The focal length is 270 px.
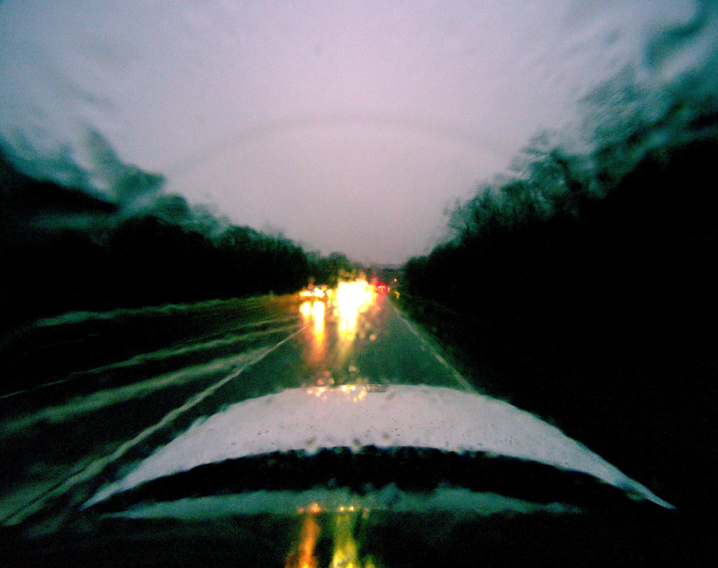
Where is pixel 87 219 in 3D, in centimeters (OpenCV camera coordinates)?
(-1735, -389, 1685)

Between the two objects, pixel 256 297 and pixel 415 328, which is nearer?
pixel 415 328

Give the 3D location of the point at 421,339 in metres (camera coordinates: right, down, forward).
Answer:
(1.59, 1.56, 7.51)

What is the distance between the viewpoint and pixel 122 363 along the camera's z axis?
5.54m

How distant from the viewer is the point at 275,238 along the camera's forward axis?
143 ft

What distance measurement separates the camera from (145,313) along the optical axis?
18.2m

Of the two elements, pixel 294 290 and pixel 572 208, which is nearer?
pixel 572 208

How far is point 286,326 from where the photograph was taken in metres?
9.76

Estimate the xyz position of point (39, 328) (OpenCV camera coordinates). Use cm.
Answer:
(-1591, 222, 1318)

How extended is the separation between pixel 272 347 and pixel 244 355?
2.45 ft

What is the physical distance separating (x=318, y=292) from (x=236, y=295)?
9.58 m

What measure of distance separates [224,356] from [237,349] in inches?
19.2

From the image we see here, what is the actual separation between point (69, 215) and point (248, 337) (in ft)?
58.2

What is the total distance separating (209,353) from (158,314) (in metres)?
13.2

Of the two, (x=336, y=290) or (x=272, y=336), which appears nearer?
(x=272, y=336)

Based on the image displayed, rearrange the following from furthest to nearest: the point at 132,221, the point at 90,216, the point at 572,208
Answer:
the point at 132,221, the point at 90,216, the point at 572,208

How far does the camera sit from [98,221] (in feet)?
56.1

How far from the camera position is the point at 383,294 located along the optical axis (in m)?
37.6

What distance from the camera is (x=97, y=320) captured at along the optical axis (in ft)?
50.3

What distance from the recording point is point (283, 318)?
12268mm

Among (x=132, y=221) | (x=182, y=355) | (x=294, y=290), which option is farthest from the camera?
(x=294, y=290)

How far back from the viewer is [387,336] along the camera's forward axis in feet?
26.2

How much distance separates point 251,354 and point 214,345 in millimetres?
1800
